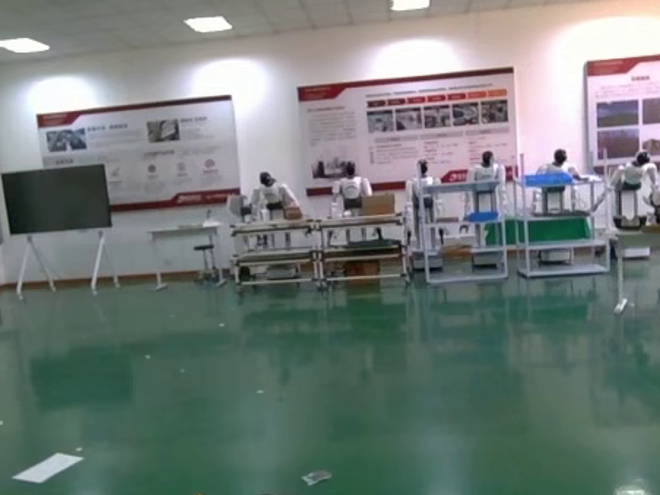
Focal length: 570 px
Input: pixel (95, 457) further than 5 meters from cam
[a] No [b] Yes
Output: [a]
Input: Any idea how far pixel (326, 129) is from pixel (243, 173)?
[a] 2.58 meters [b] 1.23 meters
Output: [b]
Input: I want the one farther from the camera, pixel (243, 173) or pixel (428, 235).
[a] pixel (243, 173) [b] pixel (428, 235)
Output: [a]
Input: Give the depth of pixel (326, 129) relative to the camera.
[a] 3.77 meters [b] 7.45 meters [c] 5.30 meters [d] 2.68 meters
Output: [b]
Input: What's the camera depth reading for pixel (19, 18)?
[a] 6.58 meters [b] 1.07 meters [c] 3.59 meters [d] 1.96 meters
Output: [a]
